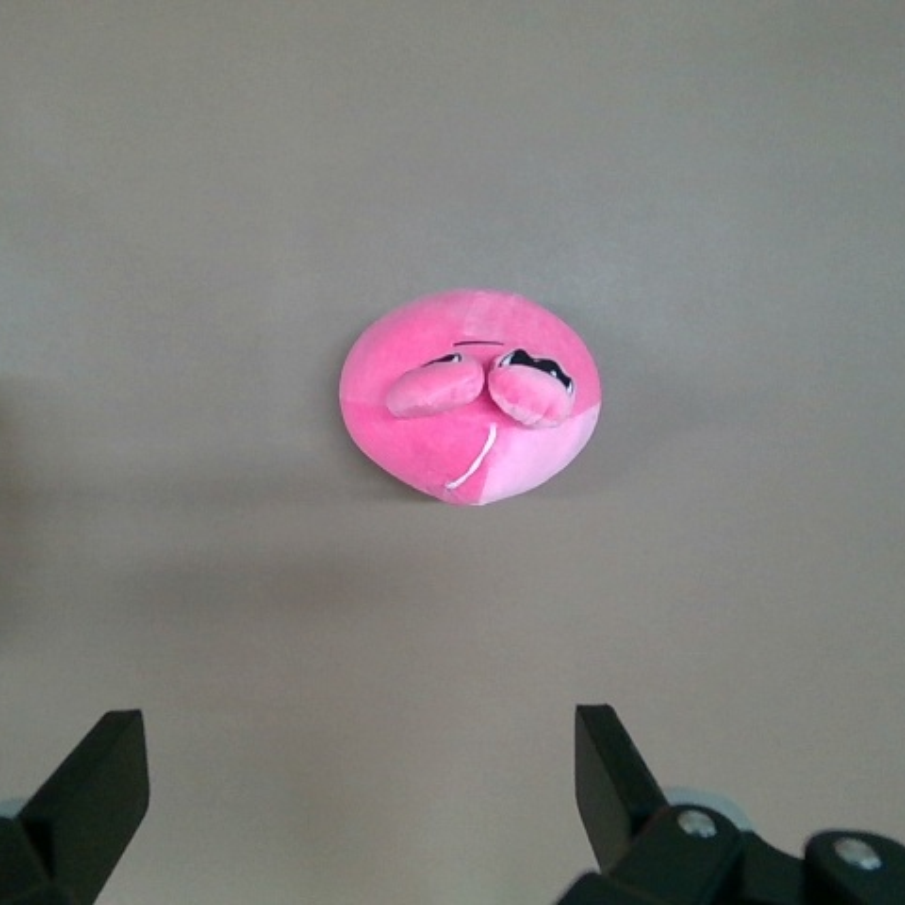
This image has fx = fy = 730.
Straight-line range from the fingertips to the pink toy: 29.5 cm.
